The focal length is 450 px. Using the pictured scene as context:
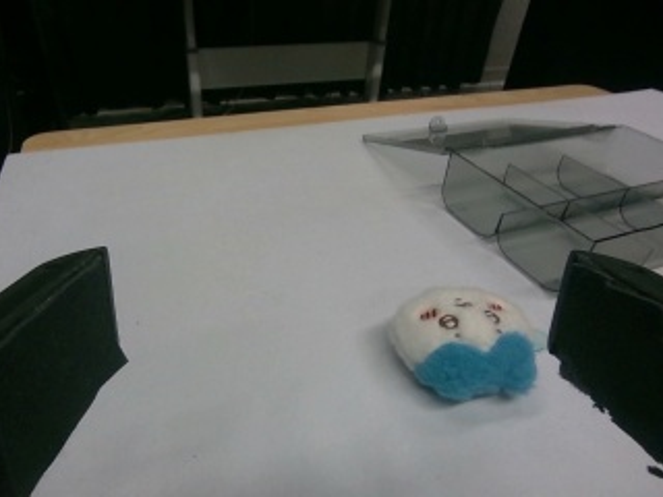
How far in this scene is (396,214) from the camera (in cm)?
34.4

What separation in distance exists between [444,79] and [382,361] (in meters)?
2.593

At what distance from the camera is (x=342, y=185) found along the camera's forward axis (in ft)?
1.225

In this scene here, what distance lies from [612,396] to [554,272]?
0.697ft

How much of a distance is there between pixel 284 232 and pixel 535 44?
1.401m

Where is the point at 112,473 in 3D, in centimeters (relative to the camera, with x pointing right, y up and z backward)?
(-8.5, -8.8, -16.7)

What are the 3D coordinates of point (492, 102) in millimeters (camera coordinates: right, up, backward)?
(219, 201, -639)

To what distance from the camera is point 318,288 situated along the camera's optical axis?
0.266m

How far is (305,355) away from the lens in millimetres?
225

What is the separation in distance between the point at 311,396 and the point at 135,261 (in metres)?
0.142

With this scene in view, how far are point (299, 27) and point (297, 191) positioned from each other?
5.598 feet

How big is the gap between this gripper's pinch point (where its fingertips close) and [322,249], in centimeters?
18.4

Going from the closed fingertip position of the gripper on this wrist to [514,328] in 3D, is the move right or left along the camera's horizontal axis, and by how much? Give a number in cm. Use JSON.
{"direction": "right", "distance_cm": 8.4}

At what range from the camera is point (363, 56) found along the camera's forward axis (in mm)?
1862

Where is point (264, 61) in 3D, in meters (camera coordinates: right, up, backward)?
(-0.262, 0.726, -1.721)

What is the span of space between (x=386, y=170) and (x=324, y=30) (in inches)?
67.27

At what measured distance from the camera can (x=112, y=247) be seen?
0.916 feet

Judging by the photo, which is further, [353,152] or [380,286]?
[353,152]

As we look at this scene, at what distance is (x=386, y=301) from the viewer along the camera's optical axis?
26.3 centimetres

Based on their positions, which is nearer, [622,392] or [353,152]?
[622,392]

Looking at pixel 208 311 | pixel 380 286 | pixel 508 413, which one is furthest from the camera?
pixel 380 286

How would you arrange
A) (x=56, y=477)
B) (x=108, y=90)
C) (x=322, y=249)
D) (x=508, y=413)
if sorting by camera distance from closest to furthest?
(x=56, y=477) < (x=508, y=413) < (x=322, y=249) < (x=108, y=90)

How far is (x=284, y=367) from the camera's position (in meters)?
0.217

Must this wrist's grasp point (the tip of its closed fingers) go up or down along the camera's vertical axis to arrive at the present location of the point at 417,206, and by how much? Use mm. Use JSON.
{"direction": "up", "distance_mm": 41}

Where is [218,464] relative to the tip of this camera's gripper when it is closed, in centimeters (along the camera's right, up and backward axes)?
(-4.4, -7.9, -6.1)

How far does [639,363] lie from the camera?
76 mm
